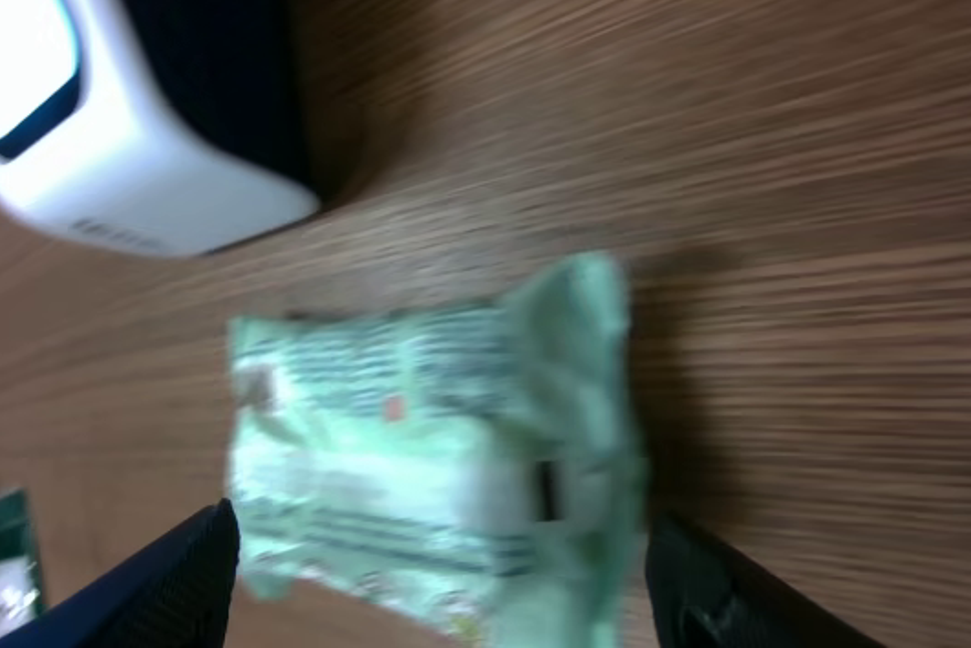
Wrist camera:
Does the TCP fall short of the green pack at (437, 467) after 0.3 inches along its heading? Yes or no? -> yes
